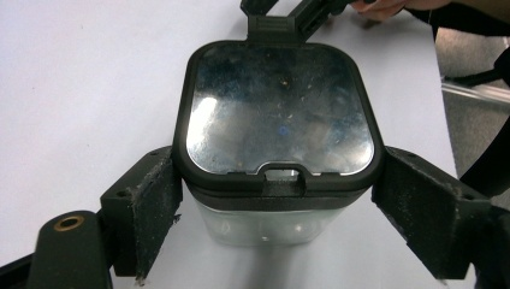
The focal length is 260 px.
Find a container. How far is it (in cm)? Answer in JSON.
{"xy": [278, 142], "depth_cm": 8.0}
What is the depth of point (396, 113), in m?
0.213
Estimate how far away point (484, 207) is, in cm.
6.3
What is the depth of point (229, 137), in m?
0.080
